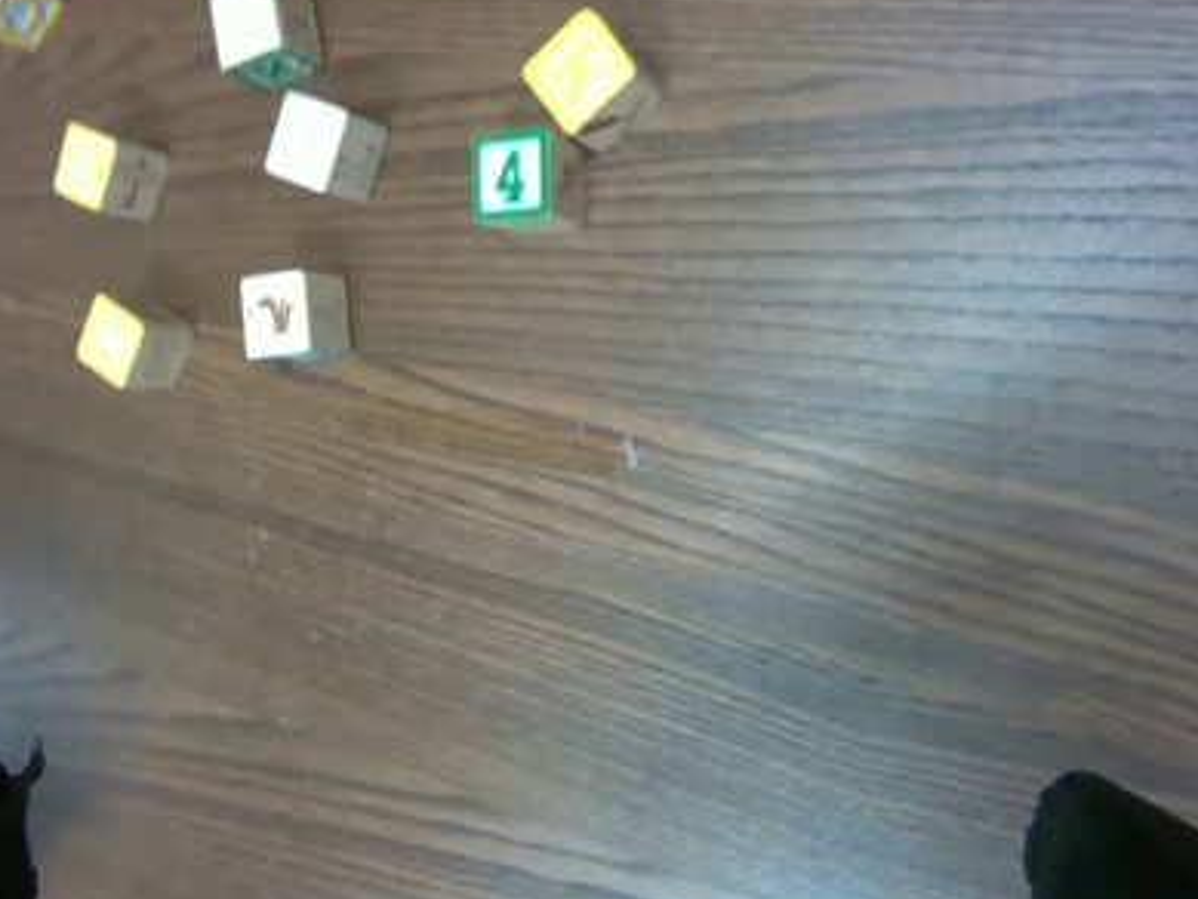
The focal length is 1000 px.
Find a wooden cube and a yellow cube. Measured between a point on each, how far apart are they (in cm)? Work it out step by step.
Wooden cube: pixel (327, 149), depth ≈ 36.9 cm
Yellow cube: pixel (137, 340), depth ≈ 41.2 cm
Gap across the image ≈ 11.0 cm
Depth gap = 41.2 − 36.9 = 4.3 cm
Total distance = √(gap across the image² + depth gap²) = √(11.0² + 4.3²) = 11.8 cm
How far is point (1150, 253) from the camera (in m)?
0.289
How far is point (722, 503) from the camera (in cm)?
34.6
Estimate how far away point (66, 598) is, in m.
0.479
